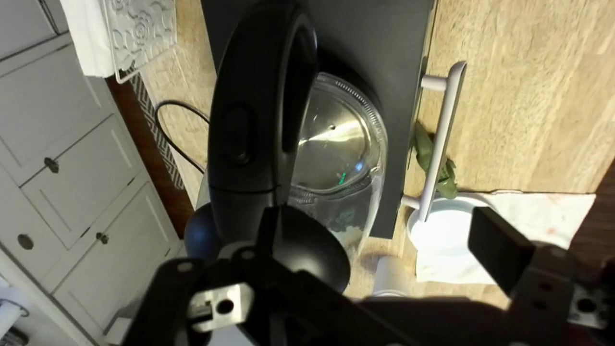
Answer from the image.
| the kettle at (244, 144) depth (from camera) | 7 in |
| greater camera distance (the spot at pixel (598, 14), the spot at pixel (321, 17)) | the spot at pixel (598, 14) |
| estimated depth of the spot at pixel (409, 149) | 14 in |
| sensor-to-spot at pixel (171, 36) distance | 21 in |
| the spot at pixel (189, 170) to the kettle at (244, 144) straight line | 24 in |
| depth of the spot at pixel (276, 129) | 7 in |
| the spot at pixel (19, 196) camera distance | 48 in |
